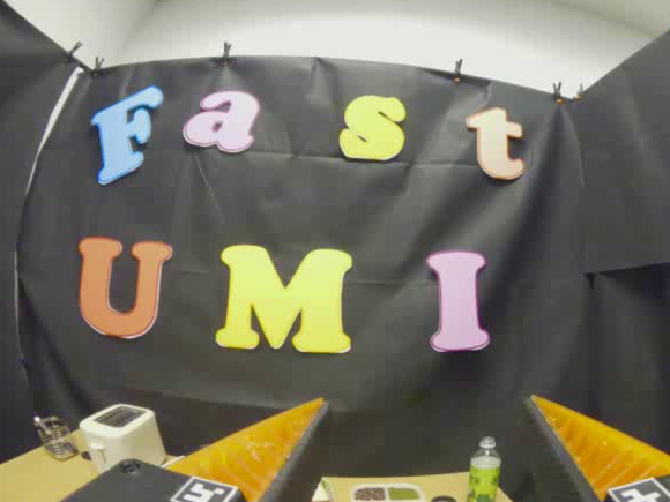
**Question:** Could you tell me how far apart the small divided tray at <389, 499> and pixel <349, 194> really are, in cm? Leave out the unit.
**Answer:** 92.4

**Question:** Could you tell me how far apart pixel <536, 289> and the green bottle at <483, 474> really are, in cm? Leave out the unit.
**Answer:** 65.1

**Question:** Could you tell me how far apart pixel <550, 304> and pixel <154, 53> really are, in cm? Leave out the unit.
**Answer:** 231.7

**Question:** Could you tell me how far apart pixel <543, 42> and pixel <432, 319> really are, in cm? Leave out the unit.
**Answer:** 241.5

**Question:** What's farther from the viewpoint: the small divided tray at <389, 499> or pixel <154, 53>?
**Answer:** pixel <154, 53>

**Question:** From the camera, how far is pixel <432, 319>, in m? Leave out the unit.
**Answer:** 0.967

